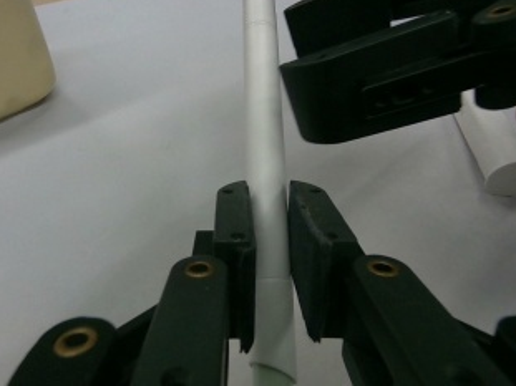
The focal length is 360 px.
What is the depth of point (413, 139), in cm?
24.4
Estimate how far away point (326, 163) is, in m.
0.224
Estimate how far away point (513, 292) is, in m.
0.172
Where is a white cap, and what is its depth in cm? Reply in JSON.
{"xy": [496, 151], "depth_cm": 20.5}
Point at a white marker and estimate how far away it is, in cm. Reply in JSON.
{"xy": [264, 154], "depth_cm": 10.2}
